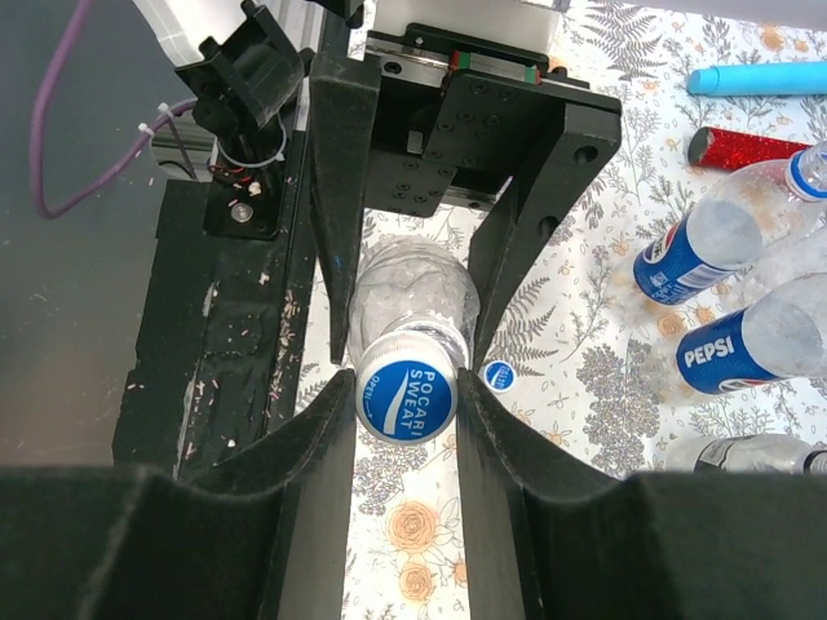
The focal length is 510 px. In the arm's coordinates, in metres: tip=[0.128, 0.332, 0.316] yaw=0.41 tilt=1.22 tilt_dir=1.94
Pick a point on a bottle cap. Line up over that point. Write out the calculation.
Bottle cap: at (406, 373)
Going straight down, the gripper lands at: (409, 380)
Offset right in the picture ≈ -0.003 m
Offset up in the picture ≈ -0.001 m
Picture right, in the arm's axes = (cos(yaw), sin(yaw)) = (cos(0.41), sin(0.41)) = (0.917, 0.399)
Picture up, in the arm's axes = (-sin(yaw), cos(yaw)) = (-0.399, 0.917)
Move = offset right × picture right + offset up × picture up = -0.003 × (0.917, 0.399) + (-0.001) × (-0.399, 0.917) = (-0.002, -0.002) m
New position = tip + move = (0.128, 0.332) + (-0.002, -0.002) = (0.126, 0.330) m
Length of the move = √((-0.002)² + (-0.002)²) = 0.003 m
Lined up before moving (within 0.02 m)? 0.003 < 0.02, so yes
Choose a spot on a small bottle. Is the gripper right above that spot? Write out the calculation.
Small bottle: at (415, 304)
Going straight down, the gripper lands at: (409, 380)
Offset right in the picture ≈ 0.004 m
Offset up in the picture ≈ 0.033 m
Picture right, in the arm's axes = (cos(yaw), sin(yaw)) = (cos(0.41), sin(0.41)) = (0.917, 0.399)
Picture up, in the arm's axes = (-sin(yaw), cos(yaw)) = (-0.399, 0.917)
Move = offset right × picture right + offset up × picture up = 0.004 × (0.917, 0.399) + 0.033 × (-0.399, 0.917) = (-0.009, 0.032) m
New position = tip + move = (0.128, 0.332) + (-0.009, 0.032) = (0.119, 0.364) m
Length of the move = √((-0.009)² + 0.032²) = 0.033 m
Lined up (within 0.02 m)? 0.033 ≥ 0.02, so no
